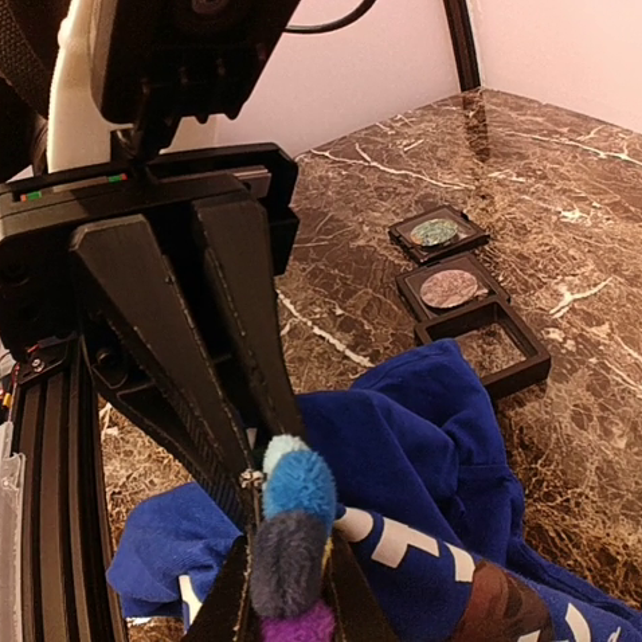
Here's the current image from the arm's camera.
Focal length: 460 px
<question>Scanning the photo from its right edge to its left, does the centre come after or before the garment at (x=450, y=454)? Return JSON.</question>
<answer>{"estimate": "after"}</answer>
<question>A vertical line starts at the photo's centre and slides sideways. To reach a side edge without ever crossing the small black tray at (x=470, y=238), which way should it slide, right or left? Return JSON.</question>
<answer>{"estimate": "left"}</answer>
